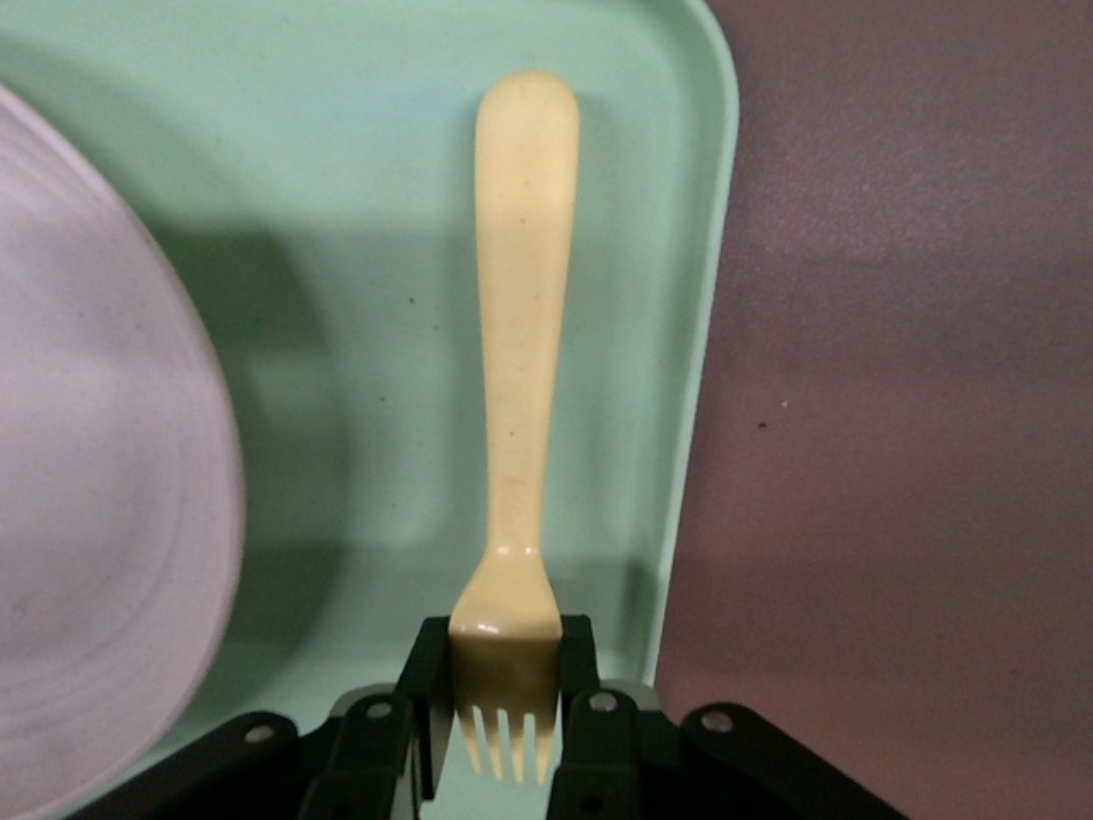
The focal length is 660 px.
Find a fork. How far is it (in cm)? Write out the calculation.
Pixel: (516, 412)
Edges: (499, 779), (525, 72)
Span in the image = √((525 - 499)² + (779 - 72)²) = 707 px
Physical span ≈ 15.3 cm
Depth = focal length · physical span / span in the image = 660 · 15.3 / 707 = 14.3 cm
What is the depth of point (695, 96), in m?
0.144
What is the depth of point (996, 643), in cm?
18.1
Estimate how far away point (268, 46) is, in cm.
14.4
